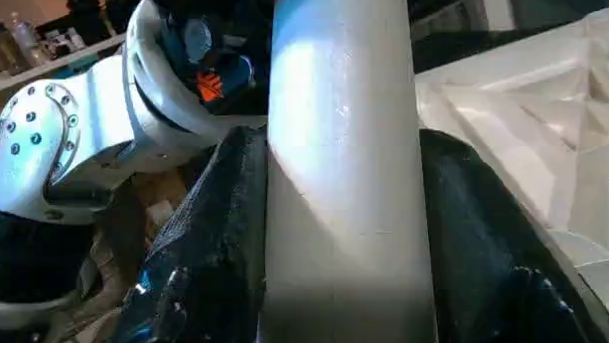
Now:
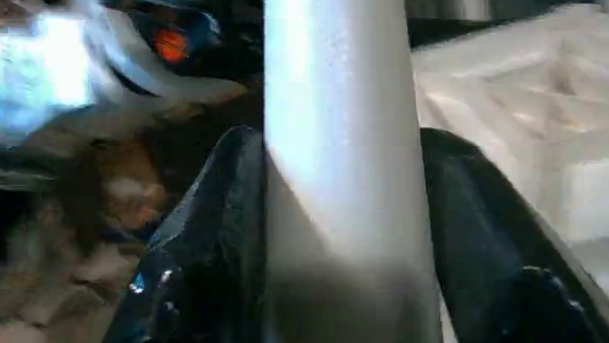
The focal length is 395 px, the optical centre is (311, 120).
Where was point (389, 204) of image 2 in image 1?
moved
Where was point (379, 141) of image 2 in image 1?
moved
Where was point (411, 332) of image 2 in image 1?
on the gripper
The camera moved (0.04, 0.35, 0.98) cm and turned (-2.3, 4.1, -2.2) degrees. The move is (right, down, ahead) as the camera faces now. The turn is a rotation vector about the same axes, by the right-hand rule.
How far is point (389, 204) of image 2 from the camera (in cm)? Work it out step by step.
Same point in image 1: it moved, so can't triangulate
Depth by eye ≈ 8.4 cm
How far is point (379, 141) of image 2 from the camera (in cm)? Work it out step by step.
Same point in image 1: it moved, so can't triangulate
Depth by eye ≈ 8.8 cm
